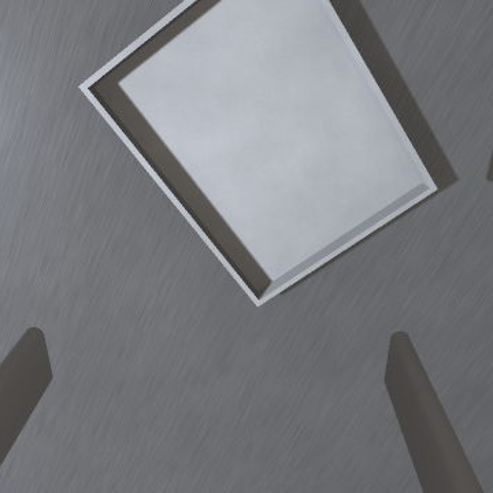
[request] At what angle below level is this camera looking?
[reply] 69 deg.
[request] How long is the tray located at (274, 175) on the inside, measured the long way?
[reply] 142 millimetres.
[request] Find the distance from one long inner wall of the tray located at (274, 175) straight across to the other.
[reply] 112 millimetres.
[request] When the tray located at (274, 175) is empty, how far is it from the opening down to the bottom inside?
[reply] 12 millimetres.
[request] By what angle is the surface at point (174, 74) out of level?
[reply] 0 deg.
